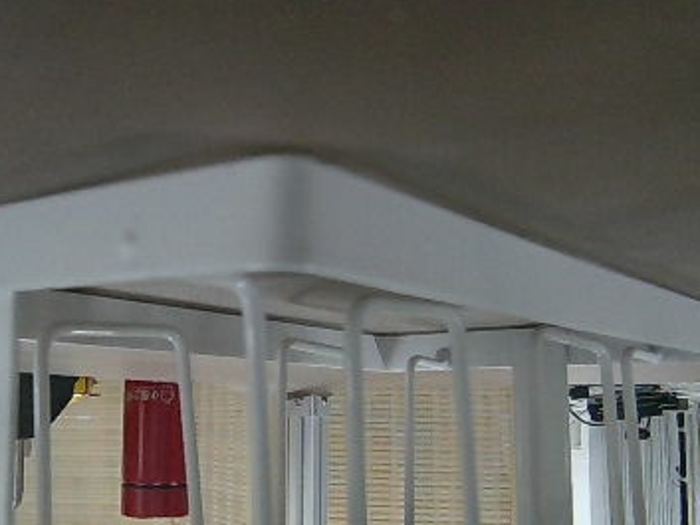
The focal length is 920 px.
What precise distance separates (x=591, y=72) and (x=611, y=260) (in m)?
0.107

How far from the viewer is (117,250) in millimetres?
121

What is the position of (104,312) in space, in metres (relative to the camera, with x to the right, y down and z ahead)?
(-0.063, 0.013, 0.232)

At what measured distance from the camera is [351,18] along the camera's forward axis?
0.250ft

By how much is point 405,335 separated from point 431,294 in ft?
0.684

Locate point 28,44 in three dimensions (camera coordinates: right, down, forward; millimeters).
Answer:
(-28, -19, 79)

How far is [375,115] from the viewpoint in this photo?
0.100 metres

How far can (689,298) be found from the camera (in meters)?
0.243

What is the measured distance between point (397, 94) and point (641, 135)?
32 mm

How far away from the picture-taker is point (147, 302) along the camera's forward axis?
0.816 feet

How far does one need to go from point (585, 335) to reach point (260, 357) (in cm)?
14.3

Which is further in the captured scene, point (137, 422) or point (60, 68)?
point (137, 422)

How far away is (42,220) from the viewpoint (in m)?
0.131

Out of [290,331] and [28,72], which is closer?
[28,72]

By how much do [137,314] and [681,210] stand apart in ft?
0.482

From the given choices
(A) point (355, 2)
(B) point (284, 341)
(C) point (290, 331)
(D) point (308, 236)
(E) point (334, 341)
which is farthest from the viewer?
(E) point (334, 341)

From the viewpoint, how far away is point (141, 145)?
109 millimetres

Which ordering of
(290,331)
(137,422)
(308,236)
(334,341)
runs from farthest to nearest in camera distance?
(137,422)
(334,341)
(290,331)
(308,236)

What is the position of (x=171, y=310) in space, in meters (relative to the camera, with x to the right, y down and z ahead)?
(-0.051, 0.013, 0.258)

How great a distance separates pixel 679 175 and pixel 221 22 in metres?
0.074

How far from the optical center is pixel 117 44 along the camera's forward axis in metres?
0.080

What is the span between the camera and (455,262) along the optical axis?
0.470 feet
